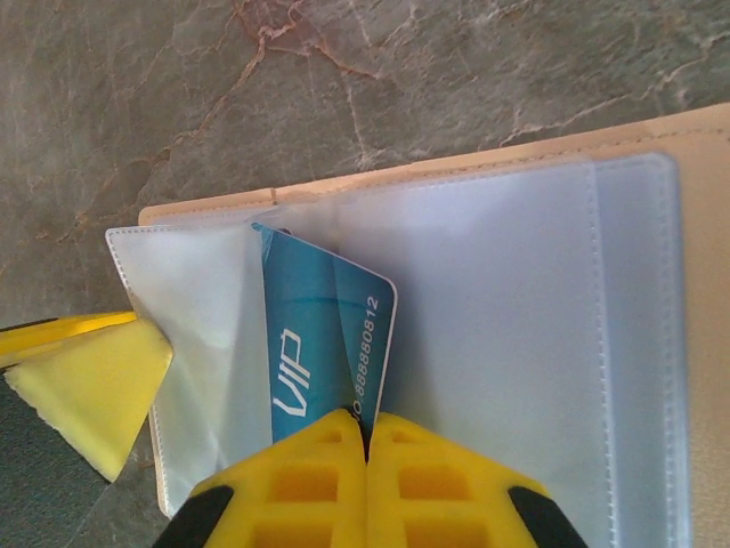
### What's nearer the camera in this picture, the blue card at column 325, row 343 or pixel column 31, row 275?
blue card at column 325, row 343

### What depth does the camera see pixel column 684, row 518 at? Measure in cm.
7.4

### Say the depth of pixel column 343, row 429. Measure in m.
0.083

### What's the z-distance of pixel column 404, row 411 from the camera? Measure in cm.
10.4

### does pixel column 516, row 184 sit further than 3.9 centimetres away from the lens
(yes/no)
Yes

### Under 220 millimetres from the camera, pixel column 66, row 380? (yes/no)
Yes

